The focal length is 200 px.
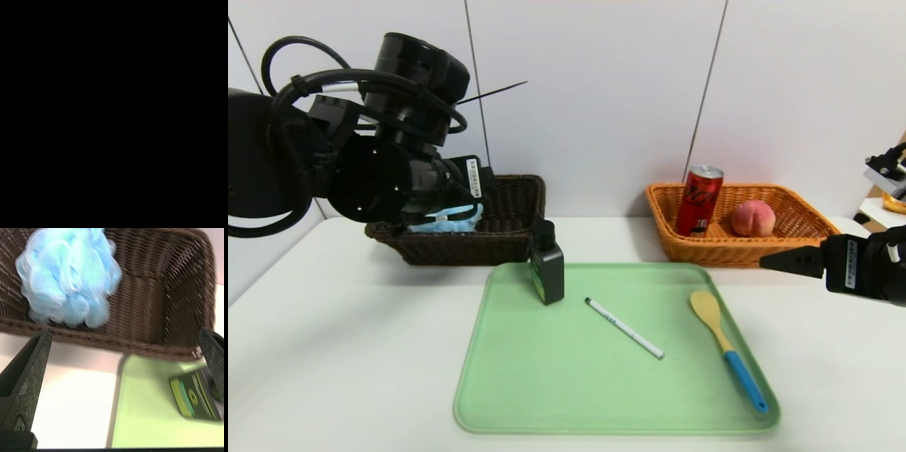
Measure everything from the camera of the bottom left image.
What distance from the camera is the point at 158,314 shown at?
0.35 meters

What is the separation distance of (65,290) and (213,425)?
28.9cm

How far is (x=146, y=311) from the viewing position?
0.35 m

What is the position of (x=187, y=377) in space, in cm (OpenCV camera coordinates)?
(9.4, 4.7, 25.4)

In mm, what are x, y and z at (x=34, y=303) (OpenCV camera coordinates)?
(-98, -46, 252)

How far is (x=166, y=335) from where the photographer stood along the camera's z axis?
327mm

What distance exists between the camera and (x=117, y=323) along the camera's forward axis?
33.7cm

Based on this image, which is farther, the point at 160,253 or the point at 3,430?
the point at 160,253

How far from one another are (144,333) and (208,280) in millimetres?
123

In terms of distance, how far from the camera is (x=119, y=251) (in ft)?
1.09

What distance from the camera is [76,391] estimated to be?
30.5cm

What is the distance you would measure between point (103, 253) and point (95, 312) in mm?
78

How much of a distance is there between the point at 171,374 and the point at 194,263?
6.79 inches

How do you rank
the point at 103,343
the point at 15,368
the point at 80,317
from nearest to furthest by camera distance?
1. the point at 15,368
2. the point at 103,343
3. the point at 80,317

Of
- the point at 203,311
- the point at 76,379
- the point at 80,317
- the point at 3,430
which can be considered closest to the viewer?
the point at 3,430

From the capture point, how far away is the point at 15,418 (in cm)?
7.1

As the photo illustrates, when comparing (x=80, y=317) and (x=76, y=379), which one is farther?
(x=76, y=379)

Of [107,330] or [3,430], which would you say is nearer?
[3,430]

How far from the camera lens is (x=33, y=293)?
0.24 m

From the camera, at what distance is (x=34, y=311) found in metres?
0.27

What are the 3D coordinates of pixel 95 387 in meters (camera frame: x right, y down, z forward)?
(-0.025, 0.072, 0.309)
